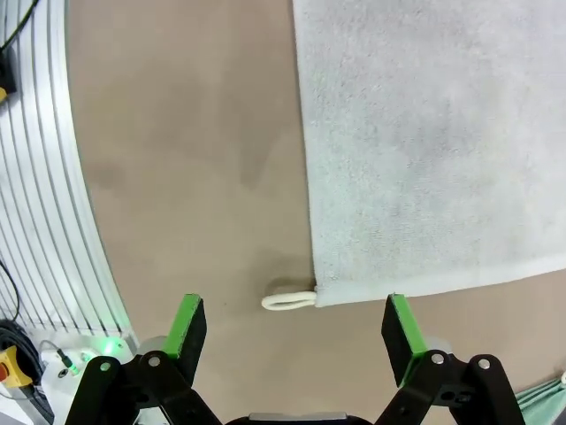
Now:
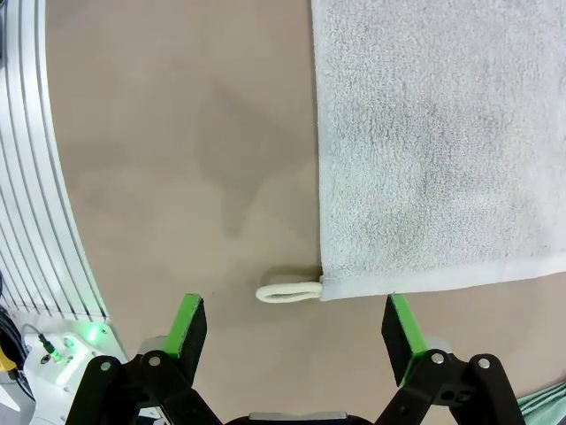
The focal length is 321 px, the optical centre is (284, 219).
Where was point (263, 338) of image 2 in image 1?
[268, 342]
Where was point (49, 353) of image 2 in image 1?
[66, 367]
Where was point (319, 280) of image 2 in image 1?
[314, 289]
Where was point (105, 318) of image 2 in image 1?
[121, 333]
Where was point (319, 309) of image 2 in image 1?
[316, 315]
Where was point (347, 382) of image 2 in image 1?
[343, 380]
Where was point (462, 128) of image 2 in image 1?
[428, 159]
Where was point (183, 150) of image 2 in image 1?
[198, 186]
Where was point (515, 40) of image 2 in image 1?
[476, 76]
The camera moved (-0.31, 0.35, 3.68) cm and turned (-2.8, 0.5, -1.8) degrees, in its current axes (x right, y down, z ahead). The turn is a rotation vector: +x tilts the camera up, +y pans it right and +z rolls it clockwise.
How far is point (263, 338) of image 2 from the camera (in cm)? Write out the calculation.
In image 1: (268, 342)
Lens distortion: too large to triangulate
Depth ≈ 20.1 cm
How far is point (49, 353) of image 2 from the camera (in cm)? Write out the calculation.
In image 1: (66, 367)
Lens distortion: too large to triangulate
Depth ≈ 36.1 cm
